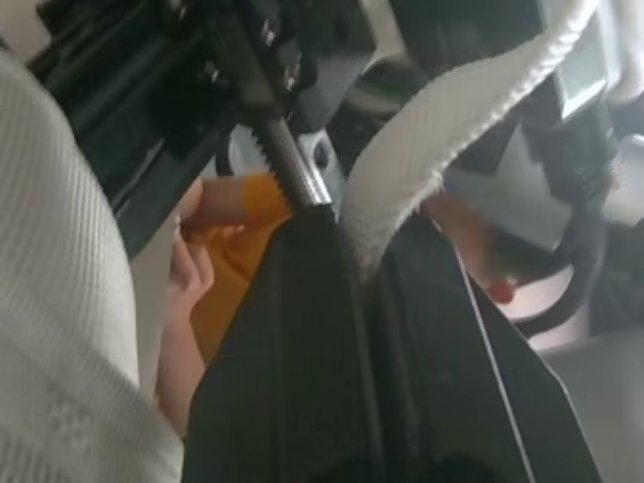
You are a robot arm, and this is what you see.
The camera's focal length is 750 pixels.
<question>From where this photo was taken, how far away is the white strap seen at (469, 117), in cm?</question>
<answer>7.7 centimeters.</answer>
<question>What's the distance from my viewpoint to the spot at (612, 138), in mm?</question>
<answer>157 millimeters.</answer>
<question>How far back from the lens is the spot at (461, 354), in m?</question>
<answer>0.067 meters.</answer>
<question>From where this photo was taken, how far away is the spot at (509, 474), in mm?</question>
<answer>58 millimeters.</answer>
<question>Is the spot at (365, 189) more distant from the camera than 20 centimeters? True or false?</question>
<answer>False.</answer>
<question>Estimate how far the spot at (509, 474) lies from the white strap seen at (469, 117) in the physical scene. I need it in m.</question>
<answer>0.035 meters.</answer>
